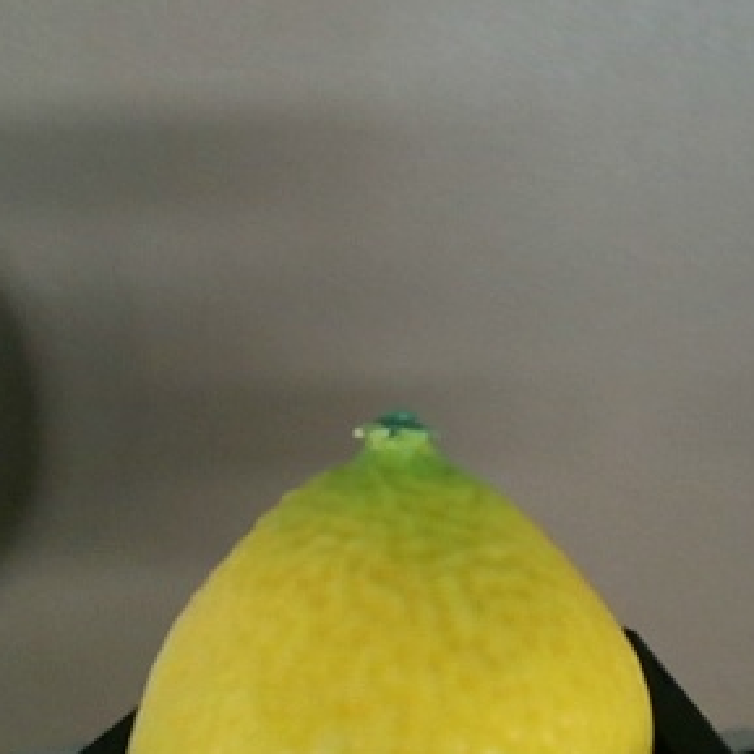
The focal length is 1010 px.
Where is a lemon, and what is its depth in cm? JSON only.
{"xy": [395, 716], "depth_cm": 9.4}
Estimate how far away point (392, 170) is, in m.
0.320
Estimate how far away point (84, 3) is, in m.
0.302
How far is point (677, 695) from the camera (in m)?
0.130
